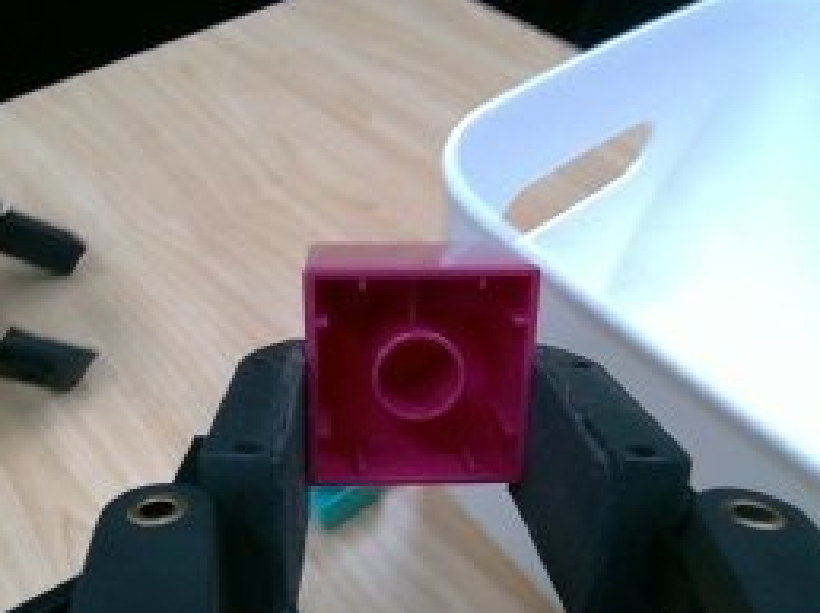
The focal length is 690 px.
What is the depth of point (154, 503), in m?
0.07
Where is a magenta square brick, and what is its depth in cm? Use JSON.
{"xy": [421, 306], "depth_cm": 10.0}
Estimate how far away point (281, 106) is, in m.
0.47
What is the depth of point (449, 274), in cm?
9.4
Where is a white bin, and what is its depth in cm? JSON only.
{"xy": [786, 274], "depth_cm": 28.9}
